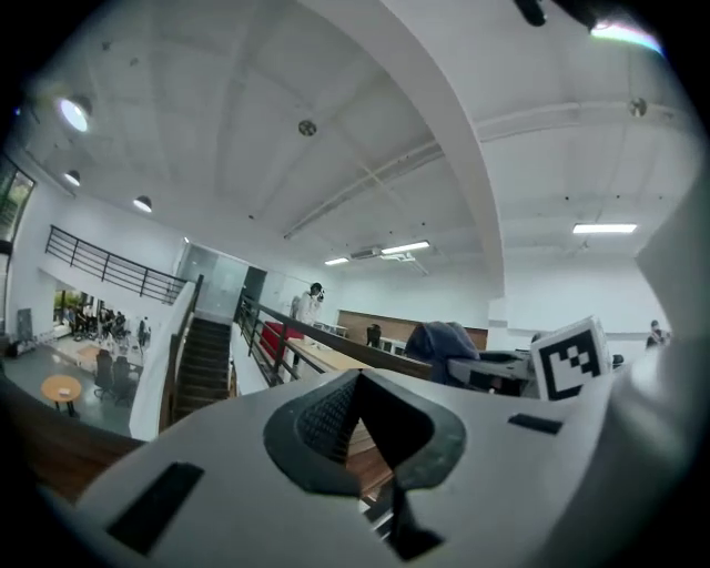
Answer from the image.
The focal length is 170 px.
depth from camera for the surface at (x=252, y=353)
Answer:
2.36 meters
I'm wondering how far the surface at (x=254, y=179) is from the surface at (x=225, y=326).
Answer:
4.25 meters
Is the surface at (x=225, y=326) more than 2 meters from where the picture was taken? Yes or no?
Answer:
yes
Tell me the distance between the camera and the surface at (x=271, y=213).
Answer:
4.48 meters
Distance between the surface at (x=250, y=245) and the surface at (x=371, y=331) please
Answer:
4.71 meters
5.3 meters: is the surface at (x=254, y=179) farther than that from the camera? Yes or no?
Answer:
no
